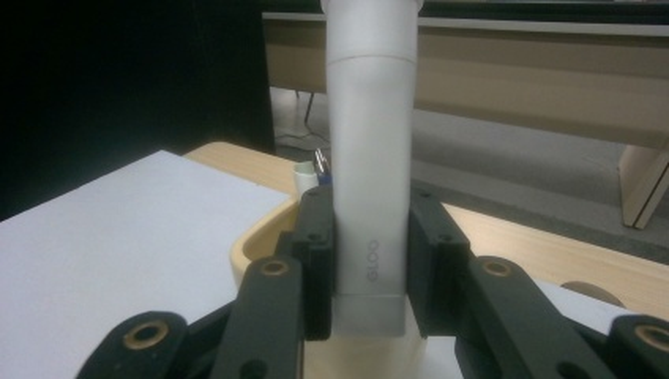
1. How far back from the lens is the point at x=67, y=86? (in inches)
34 inches.
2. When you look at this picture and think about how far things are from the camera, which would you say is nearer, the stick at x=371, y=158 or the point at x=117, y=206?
The stick at x=371, y=158.
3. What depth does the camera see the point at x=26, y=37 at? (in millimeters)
785 millimeters.
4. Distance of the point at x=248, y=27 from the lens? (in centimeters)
122 centimeters.
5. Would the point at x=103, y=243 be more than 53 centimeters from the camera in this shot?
Nope.
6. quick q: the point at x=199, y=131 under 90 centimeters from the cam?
Nope.
